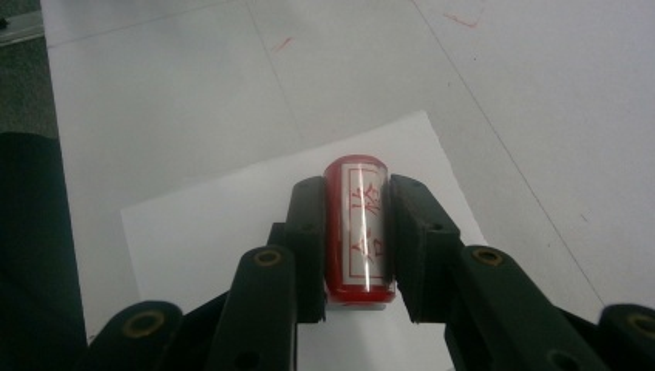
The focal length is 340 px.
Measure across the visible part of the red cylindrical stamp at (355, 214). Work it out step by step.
Real size ≈ 4.1 cm
Edges: (352, 155), (361, 303)
Apparent size = sqrt((361 - 352)^2 + (303 - 155)^2) = 148 px
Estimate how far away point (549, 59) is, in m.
0.184
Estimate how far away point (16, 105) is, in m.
0.836
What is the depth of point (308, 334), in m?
0.131
